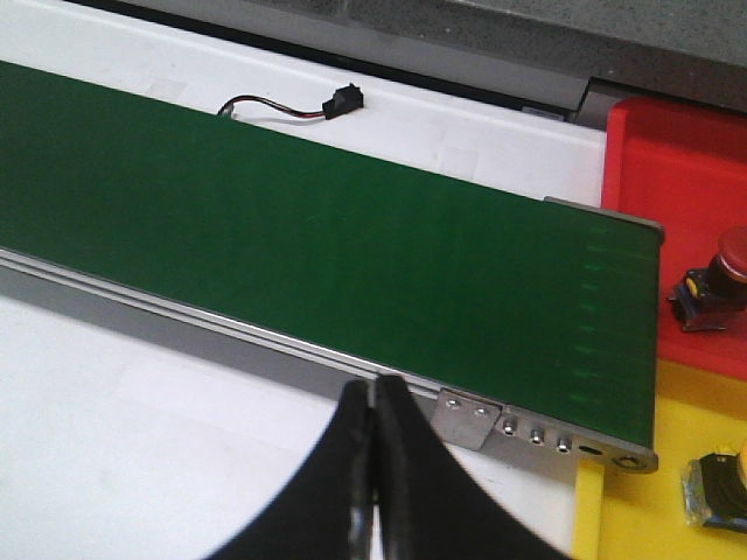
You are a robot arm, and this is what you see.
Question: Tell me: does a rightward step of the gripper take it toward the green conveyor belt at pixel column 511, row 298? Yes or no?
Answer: yes

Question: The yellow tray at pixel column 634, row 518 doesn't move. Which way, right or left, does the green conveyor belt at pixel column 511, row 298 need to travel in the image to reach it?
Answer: right

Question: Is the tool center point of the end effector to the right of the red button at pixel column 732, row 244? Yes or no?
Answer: no

